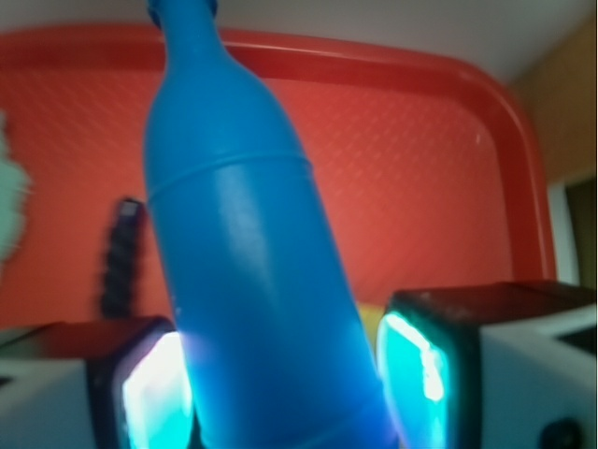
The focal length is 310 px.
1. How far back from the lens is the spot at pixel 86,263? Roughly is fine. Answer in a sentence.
The z-distance from the camera to the spot at pixel 86,263 is 16 centimeters.
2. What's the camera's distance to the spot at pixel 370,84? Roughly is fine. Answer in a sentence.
Looking through the camera, the spot at pixel 370,84 is about 21 centimeters away.
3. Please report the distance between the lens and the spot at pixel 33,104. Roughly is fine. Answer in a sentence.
The camera's distance to the spot at pixel 33,104 comes out to 17 centimeters.
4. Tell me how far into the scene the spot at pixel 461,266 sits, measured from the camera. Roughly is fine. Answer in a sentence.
The camera is separated from the spot at pixel 461,266 by 19 centimeters.
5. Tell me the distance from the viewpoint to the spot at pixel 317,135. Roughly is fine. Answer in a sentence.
The estimated depth of the spot at pixel 317,135 from the camera is 20 centimeters.
